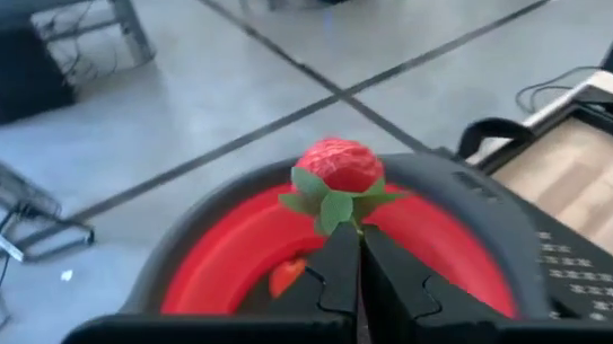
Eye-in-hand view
[INFO] dist the red bowl at [234, 259] to the red strawberry at [340, 165]: 0.12 meters.
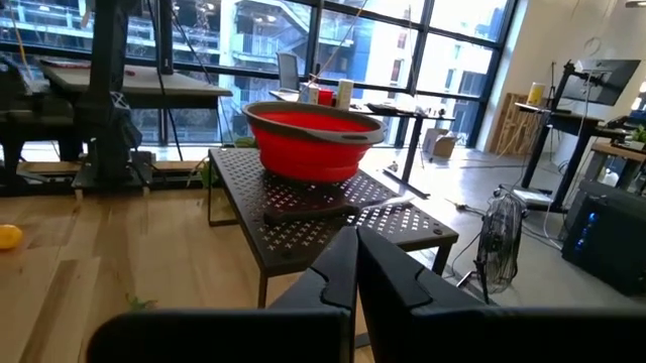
[INFO] dist the spot at [388, 109] to the red bowl at [314, 136]: 2.39 meters.
